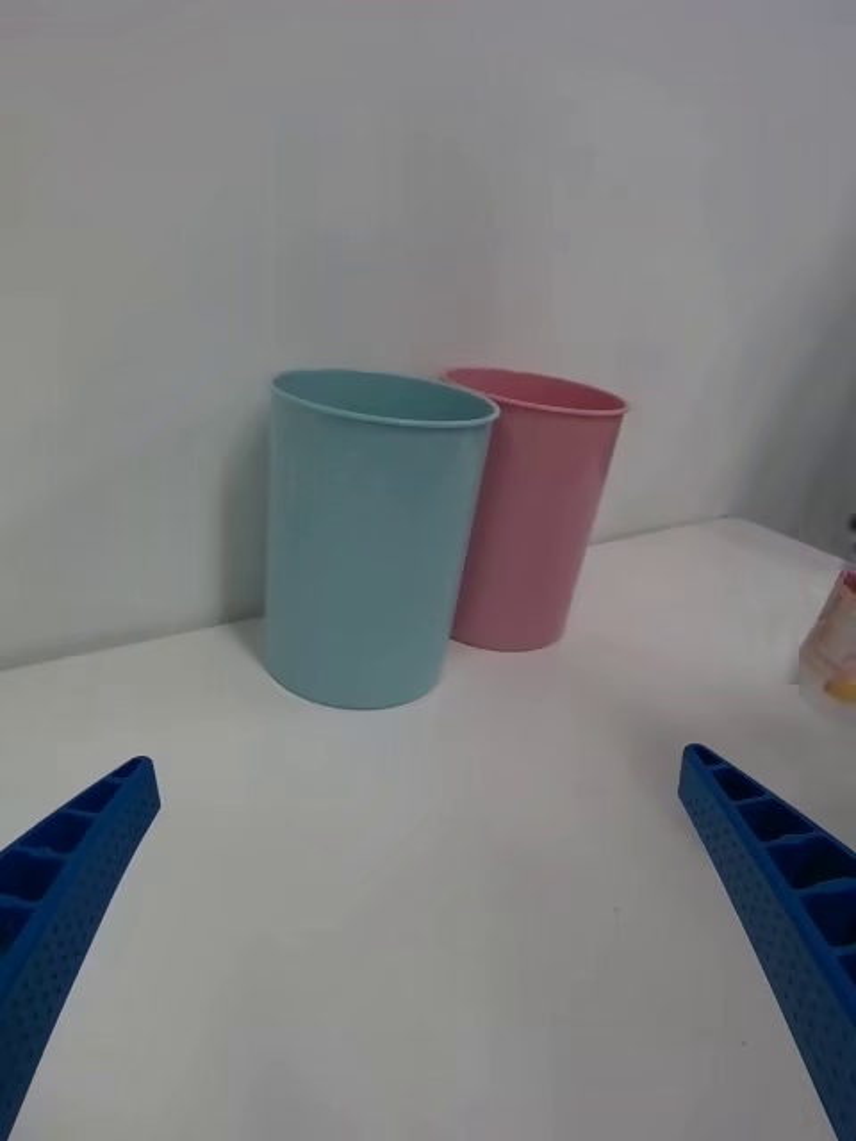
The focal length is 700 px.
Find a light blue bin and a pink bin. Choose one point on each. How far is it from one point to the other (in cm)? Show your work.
Light blue bin: at (371, 537), depth ≈ 45.6 cm
Pink bin: at (532, 510), depth ≈ 56.4 cm
Difference across the image ≈ 12.4 cm
Depth difference = 56.4 - 45.6 = 10.8 cm
Total distance = √(difference across the image² + depth difference²) = √(12.4² + 10.8²) = 16.4 cm
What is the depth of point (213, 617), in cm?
59.6
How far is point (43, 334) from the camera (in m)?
0.445
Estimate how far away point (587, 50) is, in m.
0.596
